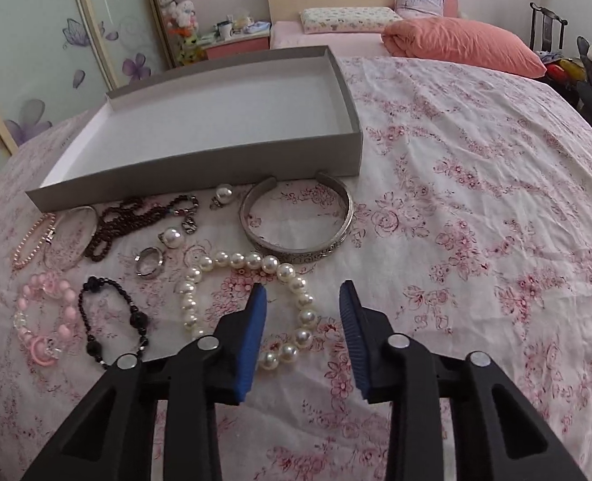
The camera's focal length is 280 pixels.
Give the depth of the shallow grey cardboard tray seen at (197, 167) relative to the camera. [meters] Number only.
0.168
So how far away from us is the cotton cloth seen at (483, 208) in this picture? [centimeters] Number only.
15.4
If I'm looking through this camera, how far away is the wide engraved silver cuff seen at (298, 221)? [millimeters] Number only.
164
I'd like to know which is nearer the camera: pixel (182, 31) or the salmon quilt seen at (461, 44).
salmon quilt seen at (461, 44)
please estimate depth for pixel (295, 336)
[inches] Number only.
4.9
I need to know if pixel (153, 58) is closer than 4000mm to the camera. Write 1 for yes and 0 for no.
1
